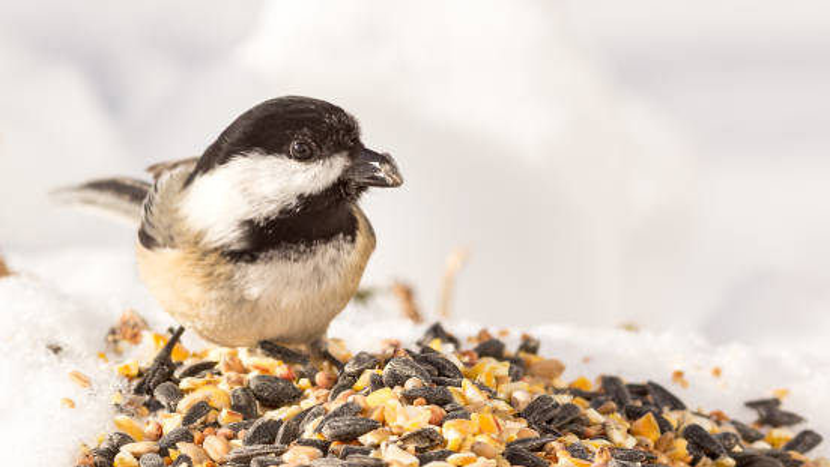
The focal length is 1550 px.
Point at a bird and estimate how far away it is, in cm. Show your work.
Position in the image: (257, 225)
Opposite edges: (140, 274), (396, 168)
Size in the image = sqrt((396 - 140)^2 + (274 - 168)^2) = 277 px
Physical size ≈ 5.0 cm
Depth = focal length * physical size / size in the image = 1550 * 5.0 / 277 = 28.0 cm
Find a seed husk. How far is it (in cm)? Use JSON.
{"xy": [348, 428], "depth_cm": 26.8}
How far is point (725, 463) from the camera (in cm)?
30.5
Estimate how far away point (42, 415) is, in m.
0.292
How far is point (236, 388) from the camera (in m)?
0.296
